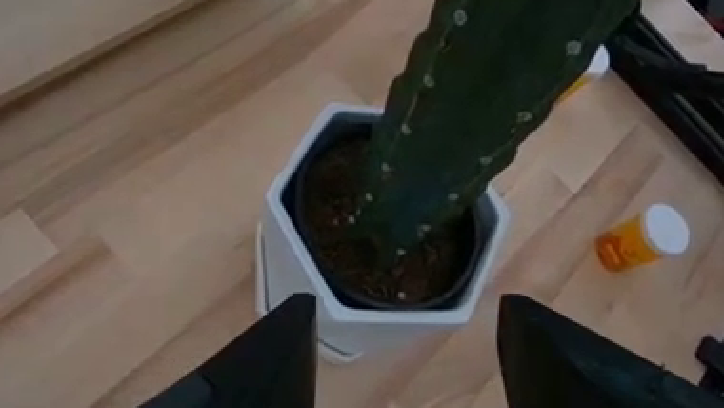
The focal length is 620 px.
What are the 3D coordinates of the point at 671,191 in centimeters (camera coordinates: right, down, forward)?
(31.9, -1.3, 63.5)

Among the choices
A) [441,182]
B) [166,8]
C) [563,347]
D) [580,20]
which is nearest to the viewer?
[563,347]

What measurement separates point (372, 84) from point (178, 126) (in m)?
0.176

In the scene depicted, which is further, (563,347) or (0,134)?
(0,134)

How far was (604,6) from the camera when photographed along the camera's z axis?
0.621 ft

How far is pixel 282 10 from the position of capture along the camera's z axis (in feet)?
1.797

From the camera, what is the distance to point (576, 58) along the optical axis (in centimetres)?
20.3

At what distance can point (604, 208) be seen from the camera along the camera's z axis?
1.949 feet

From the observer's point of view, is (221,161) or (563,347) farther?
(221,161)

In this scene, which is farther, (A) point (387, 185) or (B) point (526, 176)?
(B) point (526, 176)

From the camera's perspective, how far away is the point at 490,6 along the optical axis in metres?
0.200

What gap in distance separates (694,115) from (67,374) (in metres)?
0.639

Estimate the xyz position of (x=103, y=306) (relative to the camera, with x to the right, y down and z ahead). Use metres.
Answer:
(-0.173, 0.068, 0.410)

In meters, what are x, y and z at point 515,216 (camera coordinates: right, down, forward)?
(0.137, 0.011, 0.553)

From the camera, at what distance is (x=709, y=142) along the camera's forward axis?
2.146 ft

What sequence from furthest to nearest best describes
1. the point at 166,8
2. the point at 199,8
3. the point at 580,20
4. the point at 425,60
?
the point at 199,8
the point at 166,8
the point at 425,60
the point at 580,20

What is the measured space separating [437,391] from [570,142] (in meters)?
0.289

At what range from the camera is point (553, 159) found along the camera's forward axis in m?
0.594

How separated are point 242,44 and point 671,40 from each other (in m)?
0.506

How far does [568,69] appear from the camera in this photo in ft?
0.681

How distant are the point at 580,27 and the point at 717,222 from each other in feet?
1.793

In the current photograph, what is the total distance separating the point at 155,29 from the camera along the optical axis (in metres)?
0.497
